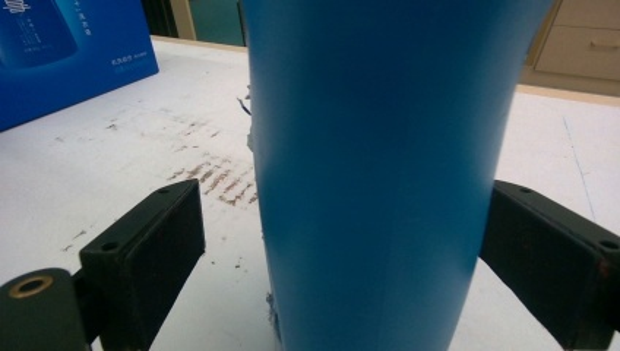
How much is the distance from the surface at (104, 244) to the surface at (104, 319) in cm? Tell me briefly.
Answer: Between the surface at (104, 244) and the surface at (104, 319), the distance is 1.5 cm.
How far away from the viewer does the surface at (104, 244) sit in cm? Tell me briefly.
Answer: Seen from the camera, the surface at (104, 244) lies at a depth of 6.2 cm.
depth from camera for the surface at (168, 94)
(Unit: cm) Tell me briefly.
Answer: The range from the camera to the surface at (168, 94) is 35.3 cm.
